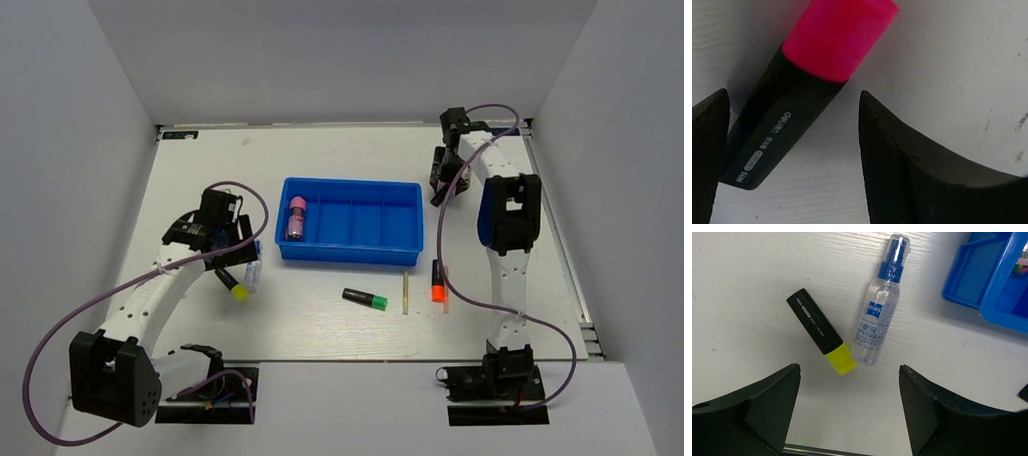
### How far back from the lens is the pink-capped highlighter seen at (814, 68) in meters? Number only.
0.125

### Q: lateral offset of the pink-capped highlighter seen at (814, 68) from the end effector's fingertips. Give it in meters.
right: 0.008

